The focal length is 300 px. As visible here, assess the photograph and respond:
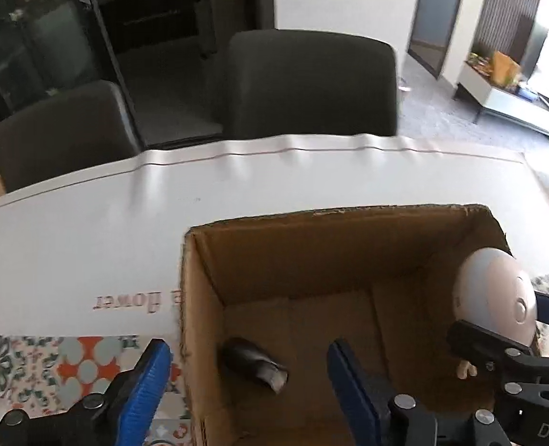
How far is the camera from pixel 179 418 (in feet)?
0.77

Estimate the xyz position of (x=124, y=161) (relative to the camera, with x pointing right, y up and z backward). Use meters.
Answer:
(-0.249, 0.112, -0.447)

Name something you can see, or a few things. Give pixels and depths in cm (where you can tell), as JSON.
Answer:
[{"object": "bench", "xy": [61, 250], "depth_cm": 34.8}, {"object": "round black charger puck", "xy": [254, 366], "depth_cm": 20.1}, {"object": "patterned tile mat", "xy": [89, 365], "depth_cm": 25.9}, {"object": "open brown cardboard box", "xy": [204, 327]}]

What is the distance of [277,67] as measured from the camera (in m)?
0.55

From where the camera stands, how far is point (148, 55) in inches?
96.92

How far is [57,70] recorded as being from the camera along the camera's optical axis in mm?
1016

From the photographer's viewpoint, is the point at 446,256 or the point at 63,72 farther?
the point at 63,72

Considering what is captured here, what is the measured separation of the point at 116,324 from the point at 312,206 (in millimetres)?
288

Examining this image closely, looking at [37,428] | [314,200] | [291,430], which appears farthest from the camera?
[314,200]

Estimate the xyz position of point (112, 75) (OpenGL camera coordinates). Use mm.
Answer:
(-746, 748, -1139)

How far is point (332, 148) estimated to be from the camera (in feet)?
1.50

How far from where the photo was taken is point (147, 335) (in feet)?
0.94

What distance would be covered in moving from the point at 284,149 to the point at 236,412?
37.0cm

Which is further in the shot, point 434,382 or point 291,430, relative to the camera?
point 434,382

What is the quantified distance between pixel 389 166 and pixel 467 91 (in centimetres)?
236.2

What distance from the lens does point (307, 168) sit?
0.43 m

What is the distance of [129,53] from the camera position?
2568 mm

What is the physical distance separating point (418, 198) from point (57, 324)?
1.755 ft
